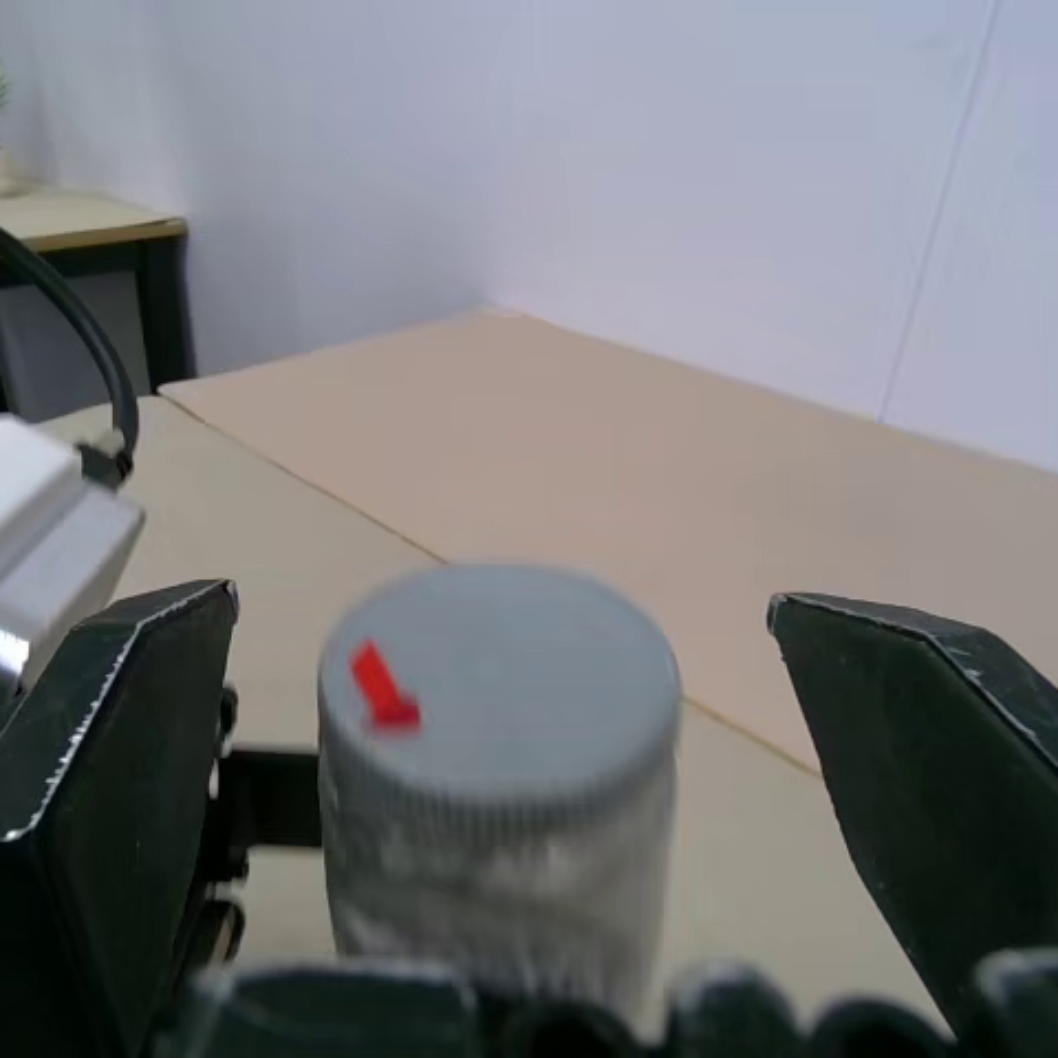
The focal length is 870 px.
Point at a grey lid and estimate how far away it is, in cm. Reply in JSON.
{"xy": [543, 677], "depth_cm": 10.8}
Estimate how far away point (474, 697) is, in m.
0.102
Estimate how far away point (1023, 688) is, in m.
0.069
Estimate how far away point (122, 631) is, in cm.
7.6
